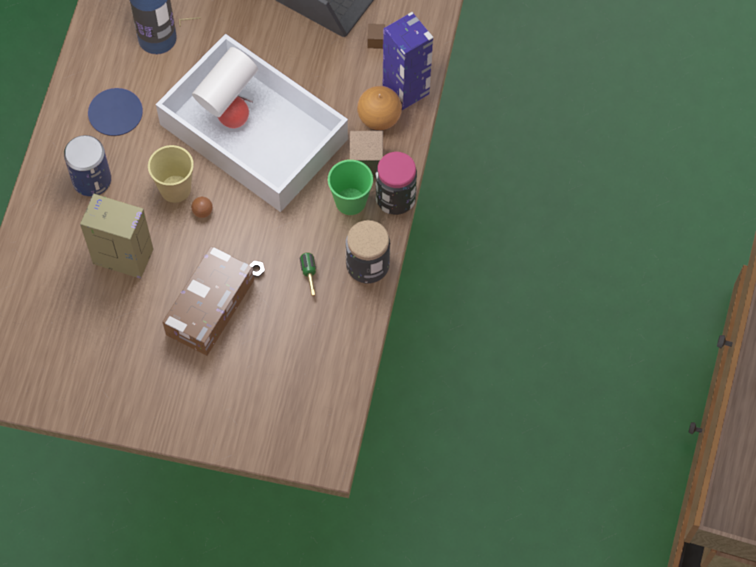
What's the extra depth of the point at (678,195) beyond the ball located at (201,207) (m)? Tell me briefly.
Looks like 1.00m.
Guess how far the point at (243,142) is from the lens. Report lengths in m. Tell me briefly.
About 3.26m from the camera.
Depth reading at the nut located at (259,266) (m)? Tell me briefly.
3.14m from the camera.
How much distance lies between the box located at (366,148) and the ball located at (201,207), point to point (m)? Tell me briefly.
approx 0.32m
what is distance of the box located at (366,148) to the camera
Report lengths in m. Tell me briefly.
It's roughly 3.18m from the lens.
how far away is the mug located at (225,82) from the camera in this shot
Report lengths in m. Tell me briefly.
Somewhere near 3.15m.
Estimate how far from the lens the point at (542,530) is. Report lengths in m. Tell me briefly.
3.80m or so.
